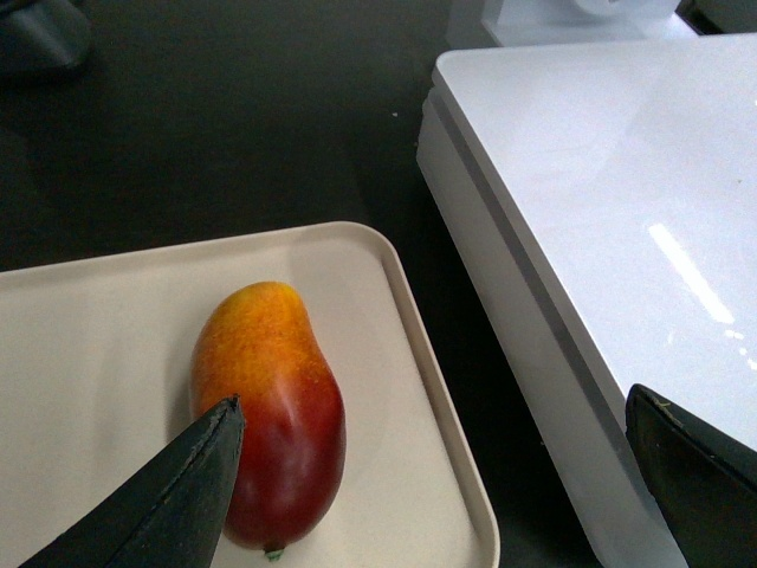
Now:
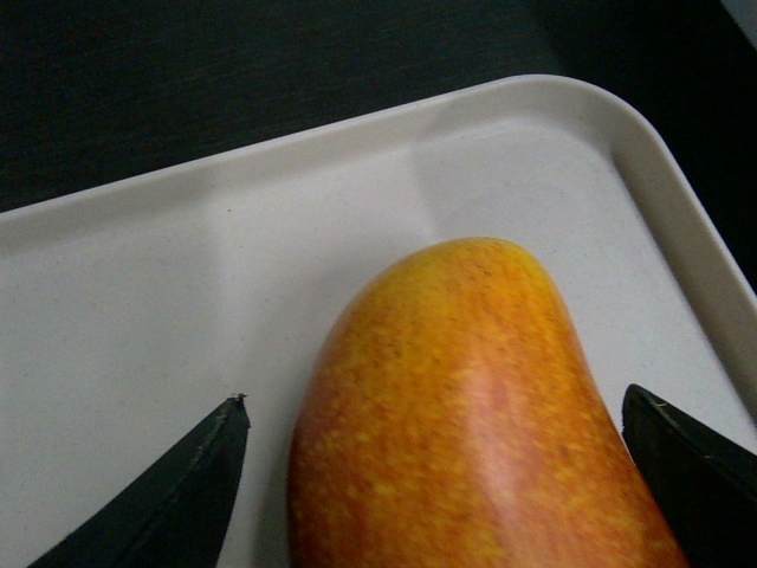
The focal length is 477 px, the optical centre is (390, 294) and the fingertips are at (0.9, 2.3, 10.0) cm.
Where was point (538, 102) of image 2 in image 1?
[349, 234]
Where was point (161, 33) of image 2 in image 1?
[172, 185]
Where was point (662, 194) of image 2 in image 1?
[396, 278]
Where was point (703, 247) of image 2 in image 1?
[407, 303]
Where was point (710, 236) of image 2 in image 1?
[410, 298]
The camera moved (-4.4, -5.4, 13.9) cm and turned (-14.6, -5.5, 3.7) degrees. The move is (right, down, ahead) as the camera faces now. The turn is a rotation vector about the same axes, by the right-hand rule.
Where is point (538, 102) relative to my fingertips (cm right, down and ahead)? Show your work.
In image 1: (349, 234)
Lens distortion: small
Corrected for the turn = (349, 234) rotated by (14.6, 5.5, -3.7) degrees = (386, 106)
Disparity in x = 386 - 538 = -152 px
Pixels from centre = 386 - 390 = -4 px
Depth = (focal length * move right - pixels from centre * move ahead) / disparity = (477 * (-4.4) - (-4) * 13.9) / (-152) = (-2098.8 - (-55.6)) / (-152) = -2043.2 / (-152) = 13.4 cm
Right of the camera = (x - centre x) * depth / focal length = (538 - 390) * 13.4 / 477 = 4.2 cm
Down from the camera = (y - centre y) * depth / focal length = (102 - 294) * 13.4 / 477 = -5.4 cm
From the fingertips = (right, down, depth) - fingertips = (4.2, -5.4, 13.4) - (0.9, 2.3, 10.0) = (3.3, -7.7, 3.4) cm
Between the fingers? no
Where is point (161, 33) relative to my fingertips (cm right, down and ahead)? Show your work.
In image 1: (172, 185)
Lens distortion: small
Corrected for the turn = (172, 185) rotated by (14.6, 5.5, -3.7) degrees = (198, 68)
Disparity in x = 198 - 161 = 37 px
Pixels from centre = 198 - 390 = -192 px
Depth = (focal length * move right - pixels from centre * move ahead) / disparity = (477 * (-4.4) - (-192) * 13.9) / 37 = (-2098.8 - (-2668.8)) / 37 = 570 / 37 = 15.4 cm
Right of the camera = (x - centre x) * depth / focal length = (161 - 390) * 15.4 / 477 = -7.4 cm
Down from the camera = (y - centre y) * depth / focal length = (33 - 294) * 15.4 / 477 = -8.4 cm
From the fingertips = (right, down, depth) - fingertips = (-7.4, -8.4, 15.4) - (0.9, 2.3, 10.0) = (-8.3, -10.7, 5.4) cm
Between the fingers? no
